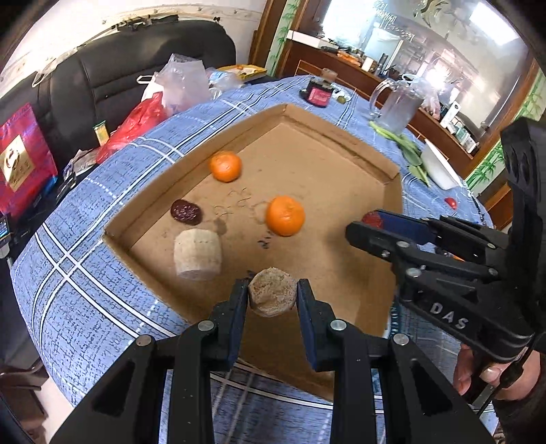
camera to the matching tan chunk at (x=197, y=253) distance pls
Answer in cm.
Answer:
12.7 cm
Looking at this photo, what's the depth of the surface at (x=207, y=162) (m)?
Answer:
0.193 m
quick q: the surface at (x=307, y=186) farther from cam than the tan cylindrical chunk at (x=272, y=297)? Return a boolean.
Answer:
True
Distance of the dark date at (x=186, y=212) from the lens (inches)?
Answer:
6.3 in
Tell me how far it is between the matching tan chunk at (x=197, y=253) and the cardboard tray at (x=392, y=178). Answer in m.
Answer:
0.287 m
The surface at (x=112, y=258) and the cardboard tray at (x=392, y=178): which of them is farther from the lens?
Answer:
The cardboard tray at (x=392, y=178)
